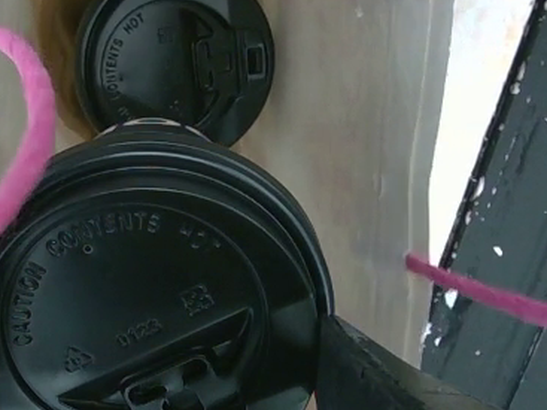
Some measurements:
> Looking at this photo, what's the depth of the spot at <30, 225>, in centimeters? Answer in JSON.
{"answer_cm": 13.0}
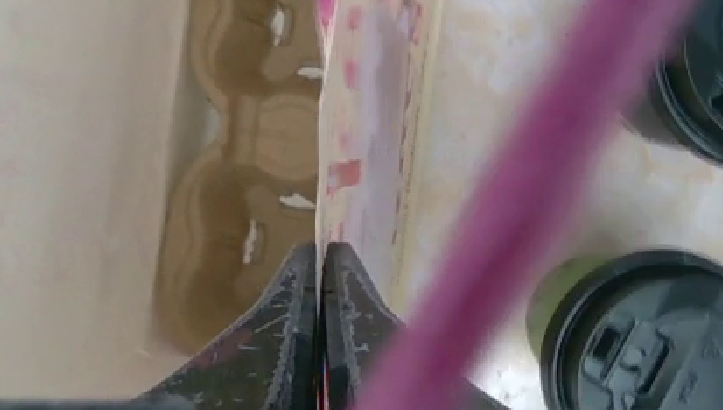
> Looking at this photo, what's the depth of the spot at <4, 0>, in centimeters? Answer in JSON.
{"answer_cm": 23.6}
